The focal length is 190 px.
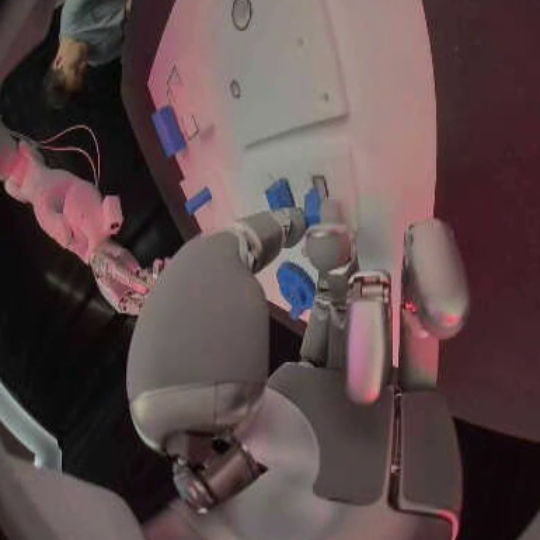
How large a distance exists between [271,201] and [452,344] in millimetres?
200

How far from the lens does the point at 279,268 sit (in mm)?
236

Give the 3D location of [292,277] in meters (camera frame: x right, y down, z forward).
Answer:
(0.026, 0.007, 0.218)

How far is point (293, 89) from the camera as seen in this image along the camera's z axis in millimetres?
97

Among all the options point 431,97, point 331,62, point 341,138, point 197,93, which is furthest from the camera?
point 197,93

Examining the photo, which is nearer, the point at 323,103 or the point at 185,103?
the point at 323,103

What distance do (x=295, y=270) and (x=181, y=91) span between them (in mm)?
209

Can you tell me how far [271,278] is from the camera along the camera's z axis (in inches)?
11.68

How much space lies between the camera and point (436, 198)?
0.254ft

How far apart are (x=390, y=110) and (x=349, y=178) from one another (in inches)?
1.74

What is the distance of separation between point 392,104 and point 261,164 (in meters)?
0.118

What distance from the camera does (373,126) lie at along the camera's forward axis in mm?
83

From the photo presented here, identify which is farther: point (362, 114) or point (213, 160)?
point (213, 160)

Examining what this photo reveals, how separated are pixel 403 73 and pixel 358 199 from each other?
0.072 m

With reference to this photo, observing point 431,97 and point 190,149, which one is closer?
point 431,97

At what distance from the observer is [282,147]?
137 mm

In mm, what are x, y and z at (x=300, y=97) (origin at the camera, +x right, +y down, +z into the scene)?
(17, -87, 97)

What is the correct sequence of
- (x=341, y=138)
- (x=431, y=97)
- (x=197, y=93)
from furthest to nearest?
1. (x=197, y=93)
2. (x=341, y=138)
3. (x=431, y=97)

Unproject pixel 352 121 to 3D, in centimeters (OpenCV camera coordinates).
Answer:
(4.8, -7.1, 9.0)

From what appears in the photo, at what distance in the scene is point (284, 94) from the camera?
0.103 metres

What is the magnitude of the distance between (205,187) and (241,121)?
0.412 ft

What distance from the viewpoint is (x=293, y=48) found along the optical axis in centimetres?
8.0

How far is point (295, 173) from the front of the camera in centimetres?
13.8
